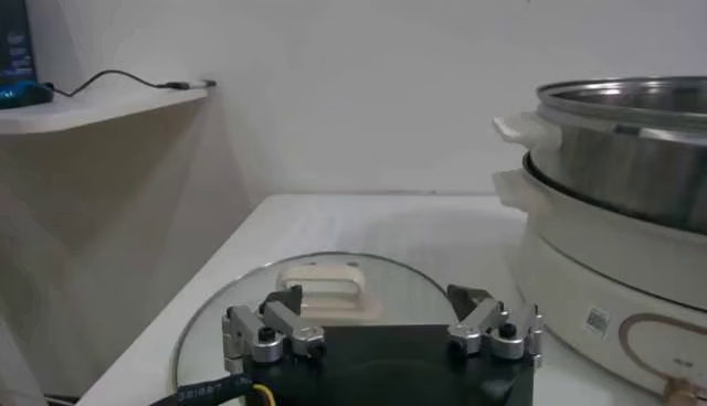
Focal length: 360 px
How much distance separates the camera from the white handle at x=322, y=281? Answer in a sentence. Looking through the camera, the white handle at x=322, y=281 is about 349 millimetres away.
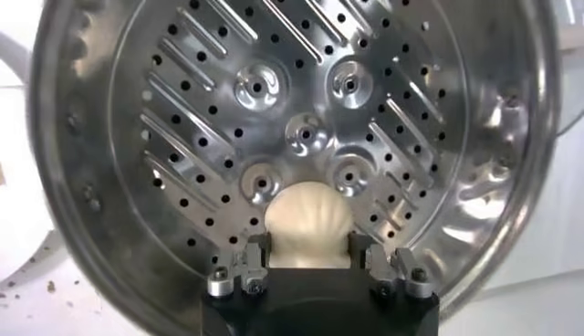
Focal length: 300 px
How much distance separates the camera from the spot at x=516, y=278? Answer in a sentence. Looking through the camera, the spot at x=516, y=278 is about 503 millimetres away.
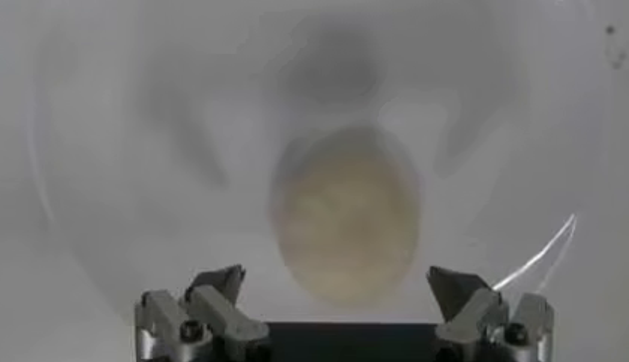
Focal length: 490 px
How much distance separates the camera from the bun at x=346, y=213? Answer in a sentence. Looking through the camera, the bun at x=346, y=213 is about 290 millimetres away.
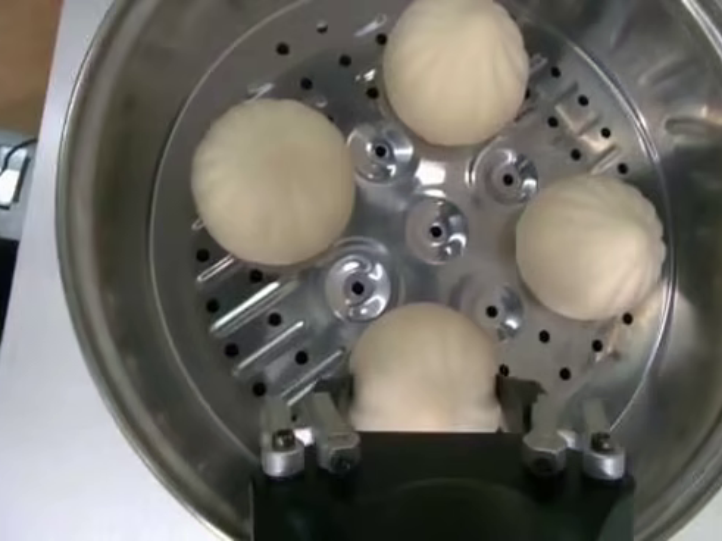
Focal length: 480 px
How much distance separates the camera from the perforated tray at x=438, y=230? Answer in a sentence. Looking through the camera, the perforated tray at x=438, y=230 is about 252 millimetres away.
